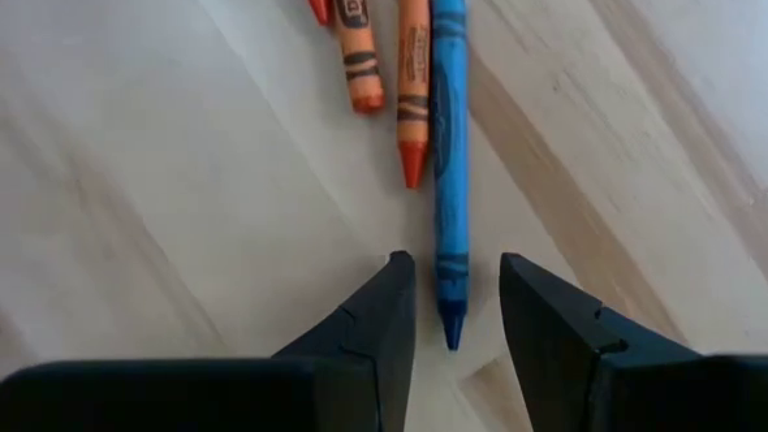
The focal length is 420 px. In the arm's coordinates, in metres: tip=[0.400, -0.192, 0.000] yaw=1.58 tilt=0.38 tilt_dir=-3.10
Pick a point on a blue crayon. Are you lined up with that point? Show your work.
Blue crayon: at (445, 159)
Where the gripper would land: (465, 269)
Gap right in the picture ≈ -0.005 m
Gap up in the picture ≈ 0.028 m
Picture right, in the arm's axes = (cos(yaw), sin(yaw)) = (cos(1.58), sin(1.58)) = (-0.009, 1.000)
Picture up, in the arm's axes = (-sin(yaw), cos(yaw)) = (-1.000, -0.009)
Move = gap right × picture right + gap up × picture up = -0.005 × (-0.009, 1.000) + 0.028 × (-1.000, -0.009) = (-0.028, -0.005) m
New position = tip + move = (0.400, -0.192) + (-0.028, -0.005) = (0.372, -0.197) m
Length of the move = √((-0.028)² + (-0.005)²) = 0.028 m
Lined up (within 0.02 m)? 0.028 ≥ 0.02, so no
